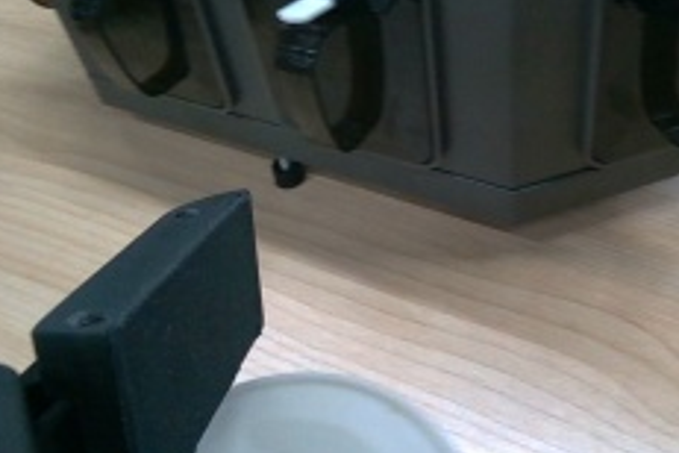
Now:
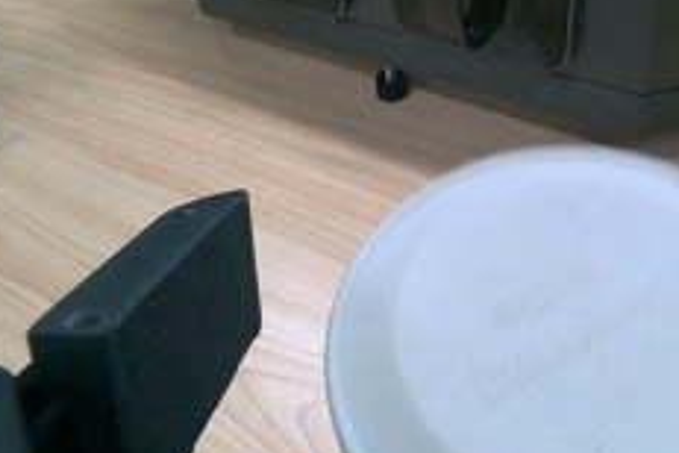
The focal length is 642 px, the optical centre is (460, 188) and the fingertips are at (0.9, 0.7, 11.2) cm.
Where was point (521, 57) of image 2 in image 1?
[397, 154]
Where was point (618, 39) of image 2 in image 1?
[483, 140]
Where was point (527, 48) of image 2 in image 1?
[403, 145]
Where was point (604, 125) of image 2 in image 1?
[483, 213]
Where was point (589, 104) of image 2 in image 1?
[466, 195]
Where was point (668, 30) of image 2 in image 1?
[529, 131]
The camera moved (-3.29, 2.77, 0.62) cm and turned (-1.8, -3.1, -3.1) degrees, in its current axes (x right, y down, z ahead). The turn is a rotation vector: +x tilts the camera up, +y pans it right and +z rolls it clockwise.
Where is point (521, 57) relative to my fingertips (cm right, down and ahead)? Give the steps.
Same point in image 1: (397, 154)
Lens distortion: small
Corrected for the turn = (397, 154) rotated by (1.8, 3.1, 3.1) degrees = (434, 131)
Parallax in x = 434 - 521 = -87 px
Pixels from centre = 434 - 460 = -26 px
Depth = (focal length × move right - pixels from centre × move ahead) / parallax = (642 × (-3.29) - (-26) × 0.62) / (-87) = (-2112.18 - (-16.12)) / (-87) = -2096.06 / (-87) = 24.1 cm
Right of the camera = (x - centre x) × depth / focal length = (521 - 460) × 24.1 / 642 = 2.3 cm
Down from the camera = (y - centre y) × depth / focal length = (57 - 188) × 24.1 / 642 = -4.9 cm
Offset = (right, down, depth) - fingertips = (2.3, -4.9, 24.1) - (0.9, 0.7, 11.2) = (1.4, -5.6, 12.9) cm
Is that point where the fingertips would close? no
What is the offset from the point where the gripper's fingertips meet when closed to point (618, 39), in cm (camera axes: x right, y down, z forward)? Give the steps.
Same point in image 1: (483, 140)
Lens distortion: small
Corrected for the turn = (483, 140) rotated by (1.8, 3.1, 3.1) degrees = (521, 122)
Parallax in x = 521 - 618 = -97 px
Pixels from centre = 521 - 460 = 61 px
Depth = (focal length × move right - pixels from centre × move ahead) / parallax = (642 × (-3.29) - 61 × 0.62) / (-97) = (-2112.18 - 37.82) / (-97) = -2150 / (-97) = 22.2 cm
Right of the camera = (x - centre x) × depth / focal length = (618 - 460) × 22.2 / 642 = 5.5 cm
Down from the camera = (y - centre y) × depth / focal length = (39 - 188) × 22.2 / 642 = -5.2 cm
Offset = (right, down, depth) - fingertips = (5.5, -5.2, 22.2) - (0.9, 0.7, 11.2) = (4.6, -5.9, 11.0) cm
Is that point where the fingertips would close? no
